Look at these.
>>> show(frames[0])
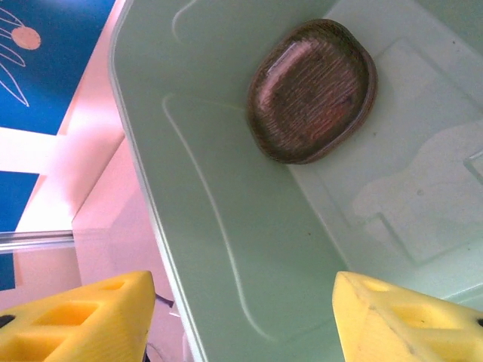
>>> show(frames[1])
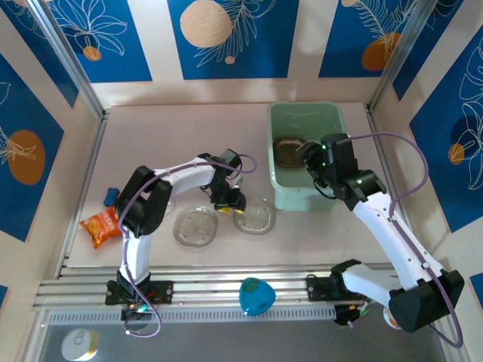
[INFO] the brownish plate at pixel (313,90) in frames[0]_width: 15 cm
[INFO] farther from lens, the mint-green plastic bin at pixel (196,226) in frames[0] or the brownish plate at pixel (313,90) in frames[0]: The brownish plate
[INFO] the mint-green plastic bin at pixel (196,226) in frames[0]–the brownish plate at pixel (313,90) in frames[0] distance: 21 cm
